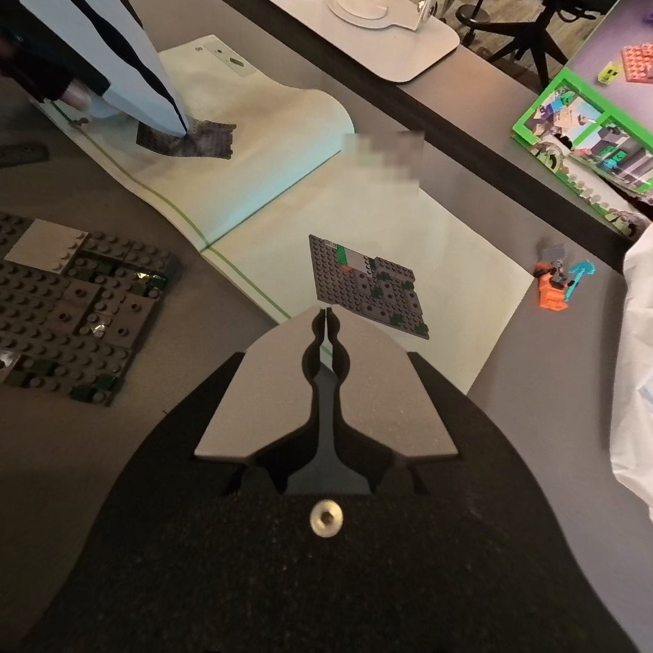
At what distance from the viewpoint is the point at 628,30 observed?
0.210 metres

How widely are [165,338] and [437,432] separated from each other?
0.528ft

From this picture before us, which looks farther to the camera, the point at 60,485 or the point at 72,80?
the point at 72,80

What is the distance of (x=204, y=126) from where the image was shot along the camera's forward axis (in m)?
0.219

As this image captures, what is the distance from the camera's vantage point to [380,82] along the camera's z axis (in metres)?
0.292

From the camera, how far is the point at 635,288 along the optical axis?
0.699 ft

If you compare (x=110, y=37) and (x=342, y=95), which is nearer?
(x=110, y=37)

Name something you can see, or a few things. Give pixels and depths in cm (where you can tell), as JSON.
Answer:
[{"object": "white plastic bag", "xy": [639, 353], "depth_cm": 18.2}, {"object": "green lego box", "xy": [583, 141], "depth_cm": 25.6}, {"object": "white tile", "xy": [38, 247], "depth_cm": 16.8}, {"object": "dark grey lego build", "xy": [70, 300], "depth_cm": 16.0}, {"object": "turquoise pickaxe", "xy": [580, 274]}]

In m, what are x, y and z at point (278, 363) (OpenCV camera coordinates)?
(-0.016, 0.012, 0.091)

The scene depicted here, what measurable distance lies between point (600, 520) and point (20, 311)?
1.213 feet

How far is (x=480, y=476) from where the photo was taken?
59 millimetres

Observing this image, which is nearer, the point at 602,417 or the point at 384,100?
the point at 602,417

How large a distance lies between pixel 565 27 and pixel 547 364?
11.070ft

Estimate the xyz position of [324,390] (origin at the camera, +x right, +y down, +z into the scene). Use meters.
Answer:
(-0.001, 0.040, 0.171)

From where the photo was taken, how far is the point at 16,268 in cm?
16.5

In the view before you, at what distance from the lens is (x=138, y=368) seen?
15.9 cm

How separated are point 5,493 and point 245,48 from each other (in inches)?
15.53

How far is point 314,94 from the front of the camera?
0.759 ft
